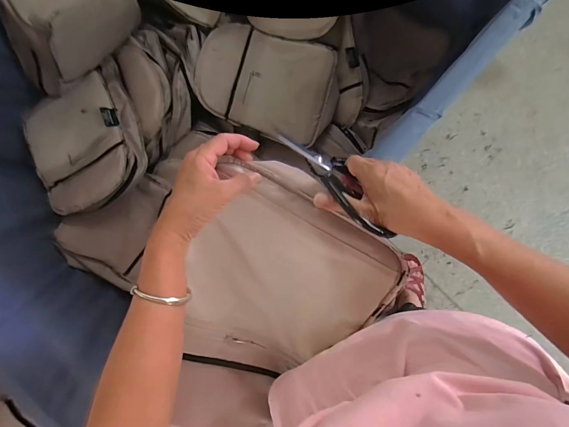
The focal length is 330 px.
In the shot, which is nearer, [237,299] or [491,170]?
[237,299]

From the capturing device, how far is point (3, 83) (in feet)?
2.838

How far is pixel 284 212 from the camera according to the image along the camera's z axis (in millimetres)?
403

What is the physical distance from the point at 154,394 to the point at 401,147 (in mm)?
419

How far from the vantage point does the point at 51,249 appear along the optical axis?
0.827m

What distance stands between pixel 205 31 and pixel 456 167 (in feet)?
3.015

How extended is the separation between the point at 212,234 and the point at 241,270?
6.3 cm

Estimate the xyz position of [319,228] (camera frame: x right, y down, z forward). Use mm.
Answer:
(43, 19, 398)

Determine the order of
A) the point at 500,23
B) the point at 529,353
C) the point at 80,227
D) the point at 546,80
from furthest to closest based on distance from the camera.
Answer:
the point at 546,80 > the point at 80,227 > the point at 500,23 > the point at 529,353

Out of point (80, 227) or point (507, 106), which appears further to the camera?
point (507, 106)

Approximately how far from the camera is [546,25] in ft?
3.598

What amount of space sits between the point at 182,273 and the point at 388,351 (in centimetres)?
23.3

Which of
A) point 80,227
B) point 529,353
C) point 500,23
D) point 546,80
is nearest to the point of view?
point 529,353

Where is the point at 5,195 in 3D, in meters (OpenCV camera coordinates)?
(-0.674, -0.043, 0.790)

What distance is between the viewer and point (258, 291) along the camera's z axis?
447mm

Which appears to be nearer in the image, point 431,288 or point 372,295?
point 372,295

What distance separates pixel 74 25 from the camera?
700mm

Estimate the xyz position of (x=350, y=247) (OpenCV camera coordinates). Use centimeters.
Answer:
(8.0, 4.1, 40.0)

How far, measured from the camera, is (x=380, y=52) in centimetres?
98.0

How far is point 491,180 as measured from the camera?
113.2cm

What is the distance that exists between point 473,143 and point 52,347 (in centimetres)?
131.6

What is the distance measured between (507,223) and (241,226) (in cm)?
107.7

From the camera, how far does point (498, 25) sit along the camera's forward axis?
44.5 centimetres
